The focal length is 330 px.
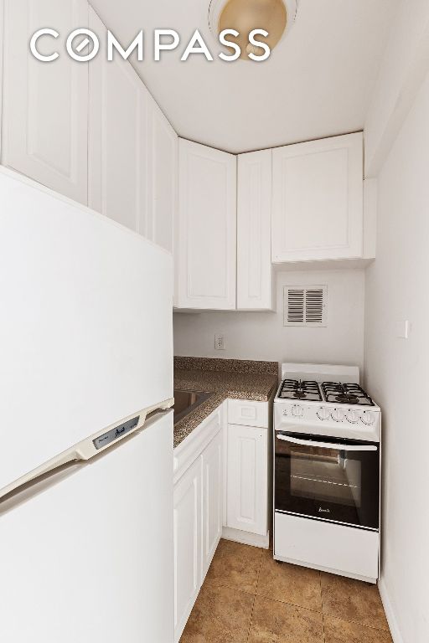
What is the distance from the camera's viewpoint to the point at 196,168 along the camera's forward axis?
2014 mm

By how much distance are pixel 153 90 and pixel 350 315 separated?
1.80 meters

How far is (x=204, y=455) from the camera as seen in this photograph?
1.53 meters

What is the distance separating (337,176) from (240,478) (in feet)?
6.11

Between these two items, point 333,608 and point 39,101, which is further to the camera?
point 333,608

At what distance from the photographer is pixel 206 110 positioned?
171 cm

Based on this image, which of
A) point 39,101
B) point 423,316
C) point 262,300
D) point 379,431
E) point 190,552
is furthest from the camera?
point 262,300

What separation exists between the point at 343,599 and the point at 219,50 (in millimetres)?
2493

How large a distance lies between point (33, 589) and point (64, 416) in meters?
0.25

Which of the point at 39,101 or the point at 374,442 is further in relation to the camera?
the point at 374,442

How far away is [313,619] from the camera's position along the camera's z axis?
1.43 m

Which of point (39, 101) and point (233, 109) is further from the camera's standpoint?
point (233, 109)

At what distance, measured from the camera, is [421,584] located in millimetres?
1081

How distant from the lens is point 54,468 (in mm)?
552

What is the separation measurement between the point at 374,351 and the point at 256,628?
1454 millimetres

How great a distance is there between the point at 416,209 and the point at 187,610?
1.81 m

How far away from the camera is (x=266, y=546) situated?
1869 millimetres

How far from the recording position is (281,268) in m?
2.23

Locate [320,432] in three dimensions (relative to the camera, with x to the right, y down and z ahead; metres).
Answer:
(0.54, 0.57, 1.67)

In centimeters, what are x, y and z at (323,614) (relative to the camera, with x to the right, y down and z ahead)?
(49, 132, 146)

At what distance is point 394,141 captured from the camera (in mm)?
1490

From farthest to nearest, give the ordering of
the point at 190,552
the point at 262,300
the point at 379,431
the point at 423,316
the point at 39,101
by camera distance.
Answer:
1. the point at 262,300
2. the point at 379,431
3. the point at 190,552
4. the point at 423,316
5. the point at 39,101

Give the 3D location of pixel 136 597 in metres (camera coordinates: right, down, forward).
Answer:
(-0.19, 0.66, 0.77)
